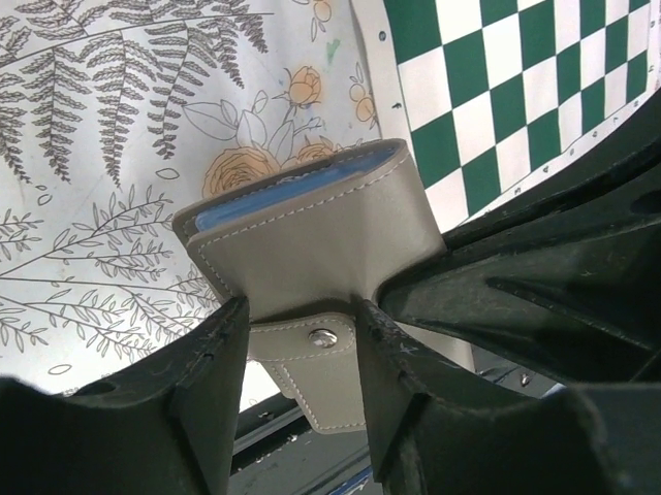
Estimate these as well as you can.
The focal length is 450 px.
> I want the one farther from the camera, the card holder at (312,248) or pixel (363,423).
pixel (363,423)
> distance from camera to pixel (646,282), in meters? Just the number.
0.133
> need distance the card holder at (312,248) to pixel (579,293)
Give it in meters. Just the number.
0.082
